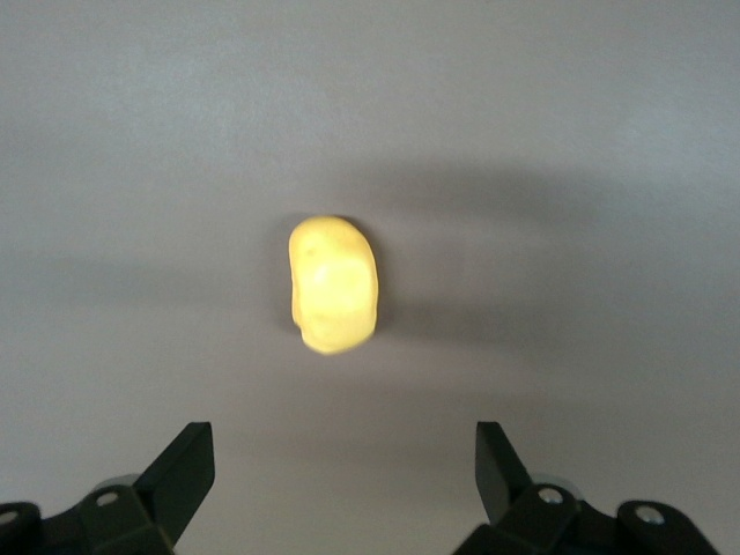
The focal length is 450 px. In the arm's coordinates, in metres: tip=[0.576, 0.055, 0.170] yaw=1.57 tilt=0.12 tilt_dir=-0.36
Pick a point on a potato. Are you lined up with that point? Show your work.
Potato: at (333, 286)
Going straight down, the gripper lands at: (365, 342)
Offset right in the image ≈ -0.016 m
Offset up in the image ≈ 0.040 m
Image right, in the arm's axes = (cos(yaw), sin(yaw)) = (cos(1.57), sin(1.57)) = (0.001, 1.000)
Image up, in the arm's axes = (-sin(yaw), cos(yaw)) = (-1.000, 0.001)
Move = offset right × image right + offset up × image up = -0.016 × (0.001, 1.000) + 0.040 × (-1.000, 0.001) = (-0.040, -0.016) m
Goal = tip + move = (0.576, 0.055) + (-0.040, -0.016) = (0.536, 0.039) m
Distance to move = √((-0.040)² + (-0.016)²) = 0.043 m
Lined up (within 0.02 m)? 0.043 ≥ 0.02, so no
